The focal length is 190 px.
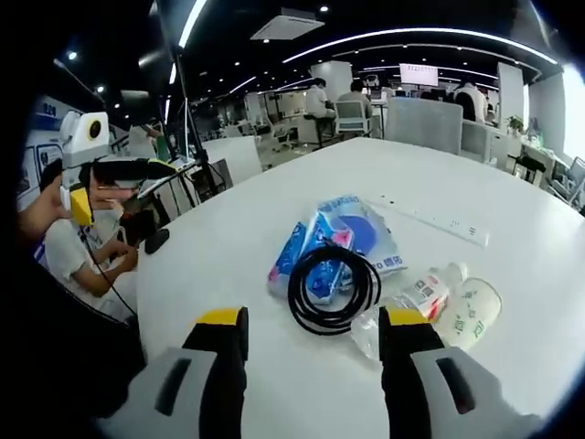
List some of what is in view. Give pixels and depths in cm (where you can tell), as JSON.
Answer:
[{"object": "paper cup", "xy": [473, 315]}, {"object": "clear bottle", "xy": [425, 296]}, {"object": "white power strip", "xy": [439, 222], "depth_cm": 33.9}, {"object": "black cable coil", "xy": [333, 285]}, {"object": "white table", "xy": [274, 192], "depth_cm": 56.4}]

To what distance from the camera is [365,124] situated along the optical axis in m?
2.501

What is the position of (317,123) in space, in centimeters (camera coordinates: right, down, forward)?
(13.7, -187.3, 334.5)

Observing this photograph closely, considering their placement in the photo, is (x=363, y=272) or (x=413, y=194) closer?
(x=363, y=272)

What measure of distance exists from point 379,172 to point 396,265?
15.96 inches

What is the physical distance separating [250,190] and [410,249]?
0.500m

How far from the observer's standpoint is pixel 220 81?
4108mm

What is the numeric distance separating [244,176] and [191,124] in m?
1.347

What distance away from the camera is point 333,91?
442.0 cm

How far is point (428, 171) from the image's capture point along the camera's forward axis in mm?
546

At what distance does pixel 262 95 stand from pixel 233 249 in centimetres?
588.0

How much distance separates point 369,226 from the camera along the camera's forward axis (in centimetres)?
34.1

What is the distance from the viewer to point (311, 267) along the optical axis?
0.775ft

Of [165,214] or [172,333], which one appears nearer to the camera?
[172,333]

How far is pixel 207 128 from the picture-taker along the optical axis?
14.320ft

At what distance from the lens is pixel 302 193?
52.8cm

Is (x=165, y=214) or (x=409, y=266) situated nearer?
(x=409, y=266)

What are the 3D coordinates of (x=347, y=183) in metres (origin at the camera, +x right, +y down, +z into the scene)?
(0.106, -0.111, 0.538)
